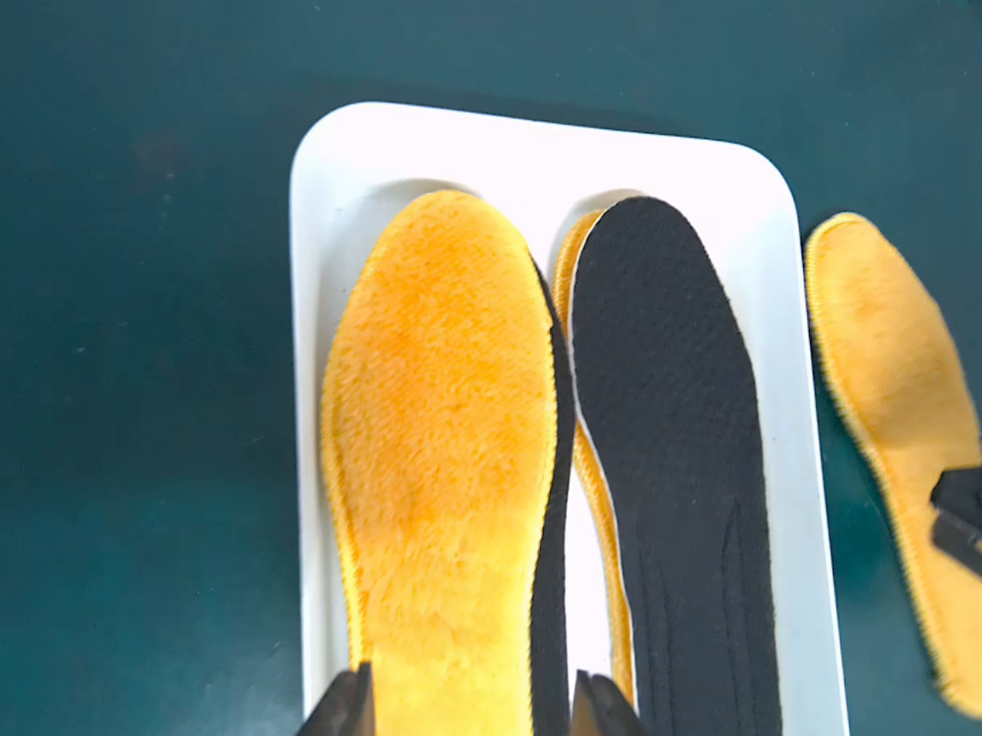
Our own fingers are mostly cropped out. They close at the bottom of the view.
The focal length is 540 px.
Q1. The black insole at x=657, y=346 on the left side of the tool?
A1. No

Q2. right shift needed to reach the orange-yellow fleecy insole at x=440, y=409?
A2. No

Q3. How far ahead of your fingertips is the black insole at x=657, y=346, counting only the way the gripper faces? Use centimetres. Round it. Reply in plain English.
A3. The approach-axis offset between the TCP and the black insole at x=657, y=346 is 13 centimetres.

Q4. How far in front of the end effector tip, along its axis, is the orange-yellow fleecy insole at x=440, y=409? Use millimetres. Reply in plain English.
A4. The forward distance from the fingertips along the tool axis to the orange-yellow fleecy insole at x=440, y=409 is 92 millimetres.

